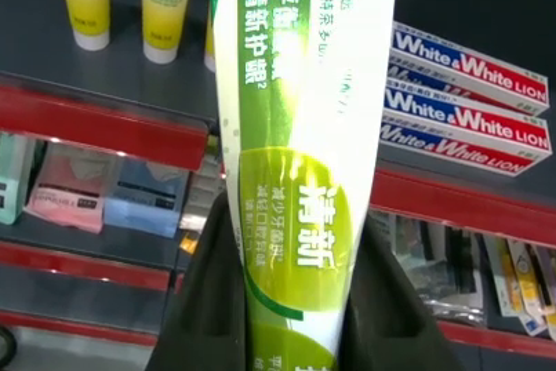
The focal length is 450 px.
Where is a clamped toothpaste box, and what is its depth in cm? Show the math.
Position in the image: (436, 124)
Endpoints: (458, 162), (473, 100)
Span in the image = √((473 - 458)² + (162 - 100)²) = 64 px
Physical span ≈ 5.3 cm
Distance from the camera = focal length × physical span / span in the image = 450 × 5.3 / 64 = 37.3 cm
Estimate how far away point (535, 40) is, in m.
0.512
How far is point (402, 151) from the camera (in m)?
0.393
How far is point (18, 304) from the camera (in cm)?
108.0
